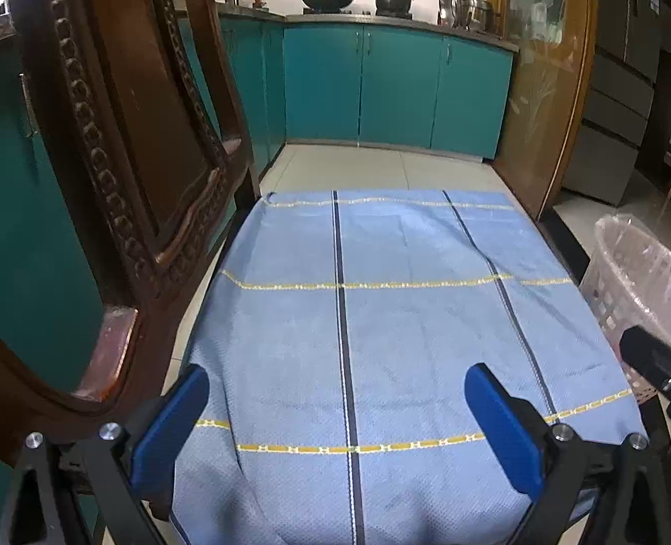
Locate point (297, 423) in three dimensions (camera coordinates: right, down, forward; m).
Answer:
(-0.027, 0.106, 0.201)

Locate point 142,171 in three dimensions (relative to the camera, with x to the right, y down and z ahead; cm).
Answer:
(-12.1, -6.4, 16.2)

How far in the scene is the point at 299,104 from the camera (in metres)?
1.579

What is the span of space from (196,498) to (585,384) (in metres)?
0.318

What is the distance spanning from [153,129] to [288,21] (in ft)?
5.294

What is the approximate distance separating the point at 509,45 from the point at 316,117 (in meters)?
1.206

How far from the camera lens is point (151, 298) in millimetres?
161

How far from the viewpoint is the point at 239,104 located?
13.43 inches

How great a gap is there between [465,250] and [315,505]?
0.299 metres

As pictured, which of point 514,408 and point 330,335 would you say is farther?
point 330,335

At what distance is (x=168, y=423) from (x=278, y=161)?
1.661m

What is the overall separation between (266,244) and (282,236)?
2.3 cm

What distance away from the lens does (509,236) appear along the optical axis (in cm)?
36.5

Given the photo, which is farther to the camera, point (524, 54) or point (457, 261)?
point (524, 54)

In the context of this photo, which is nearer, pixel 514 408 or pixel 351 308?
pixel 514 408

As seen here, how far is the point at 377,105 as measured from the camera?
1.553 m

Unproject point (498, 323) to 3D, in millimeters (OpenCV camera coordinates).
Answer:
(153, 47, 263)

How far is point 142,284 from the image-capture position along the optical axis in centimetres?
15.5

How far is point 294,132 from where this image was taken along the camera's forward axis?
5.578ft

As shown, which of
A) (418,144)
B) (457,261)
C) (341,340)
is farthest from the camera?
(418,144)

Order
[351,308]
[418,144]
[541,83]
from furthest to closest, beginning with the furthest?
[418,144] > [541,83] > [351,308]

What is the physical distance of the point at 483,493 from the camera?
154mm

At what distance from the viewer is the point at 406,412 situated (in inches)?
8.10
